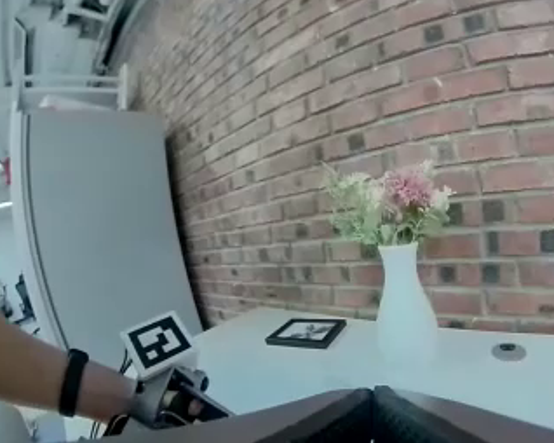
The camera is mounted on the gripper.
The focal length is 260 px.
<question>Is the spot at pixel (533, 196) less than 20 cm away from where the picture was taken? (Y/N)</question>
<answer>N</answer>
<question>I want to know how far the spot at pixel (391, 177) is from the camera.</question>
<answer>About 33.7 cm</answer>
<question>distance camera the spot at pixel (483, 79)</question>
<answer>About 35.1 cm</answer>
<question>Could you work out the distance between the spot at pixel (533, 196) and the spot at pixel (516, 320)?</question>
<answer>About 24.2 cm</answer>
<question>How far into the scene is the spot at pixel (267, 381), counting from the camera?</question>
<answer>About 43.5 cm</answer>
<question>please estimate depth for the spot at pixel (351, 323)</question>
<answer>About 58.2 cm</answer>
